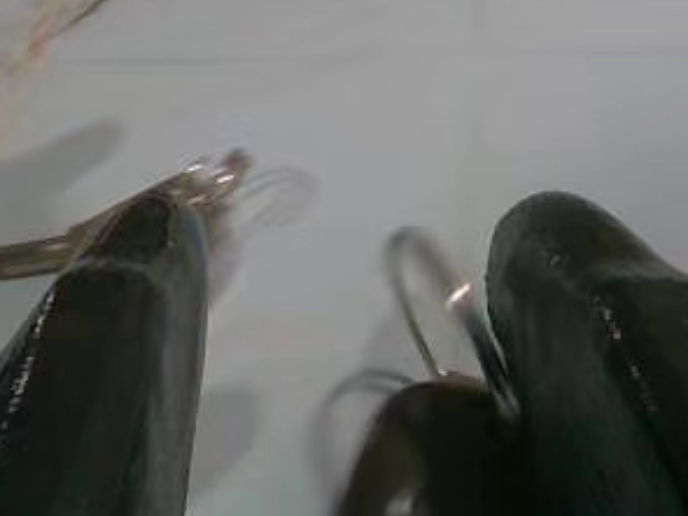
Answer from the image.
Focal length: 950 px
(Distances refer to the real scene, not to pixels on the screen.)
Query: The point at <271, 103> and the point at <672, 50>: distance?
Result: Around 0.079m.
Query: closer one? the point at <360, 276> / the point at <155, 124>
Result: The point at <360, 276>.
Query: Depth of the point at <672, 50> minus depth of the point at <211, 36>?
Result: Around -0.046m.
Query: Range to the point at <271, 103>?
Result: Around 0.194m.
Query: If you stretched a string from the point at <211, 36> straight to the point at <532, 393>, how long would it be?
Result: Around 0.149m.
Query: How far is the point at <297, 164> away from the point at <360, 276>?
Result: Around 0.034m.
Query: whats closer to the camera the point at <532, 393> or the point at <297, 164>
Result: The point at <532, 393>.
